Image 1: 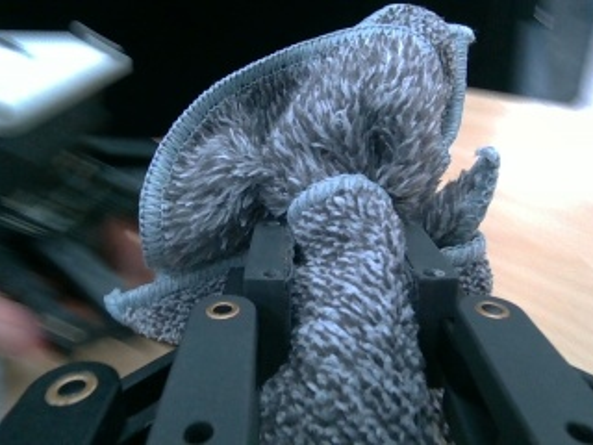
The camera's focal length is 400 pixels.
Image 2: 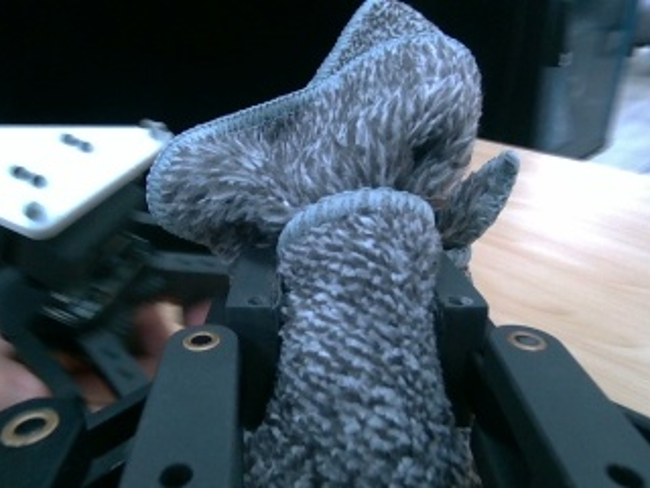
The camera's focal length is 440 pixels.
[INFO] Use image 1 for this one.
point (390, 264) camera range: 86 mm.
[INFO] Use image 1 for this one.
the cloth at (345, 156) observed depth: 114 mm.
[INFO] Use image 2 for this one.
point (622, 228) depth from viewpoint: 394 mm.
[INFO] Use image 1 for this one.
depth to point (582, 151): 381 mm.
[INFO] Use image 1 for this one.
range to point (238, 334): 67 mm.
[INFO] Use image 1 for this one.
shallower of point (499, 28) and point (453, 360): Point (453, 360).
